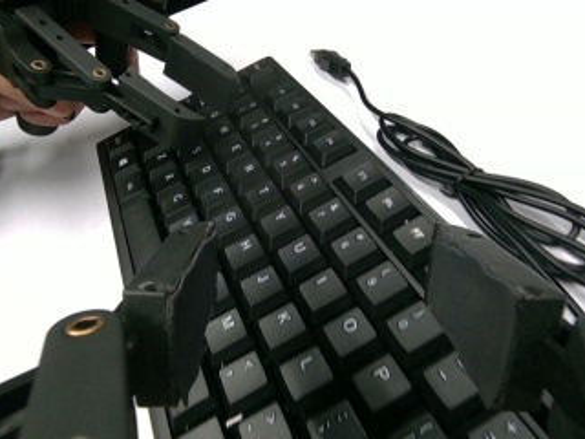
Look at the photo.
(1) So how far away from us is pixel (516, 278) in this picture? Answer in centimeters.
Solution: Roughly 6.9 centimeters.
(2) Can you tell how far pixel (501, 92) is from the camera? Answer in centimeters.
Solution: It's about 22.1 centimeters away.
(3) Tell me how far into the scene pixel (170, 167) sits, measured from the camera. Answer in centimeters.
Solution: Roughly 21.2 centimeters.
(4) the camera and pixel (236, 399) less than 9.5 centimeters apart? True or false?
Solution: False
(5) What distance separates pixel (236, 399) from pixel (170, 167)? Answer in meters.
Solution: Roughly 0.130 meters.
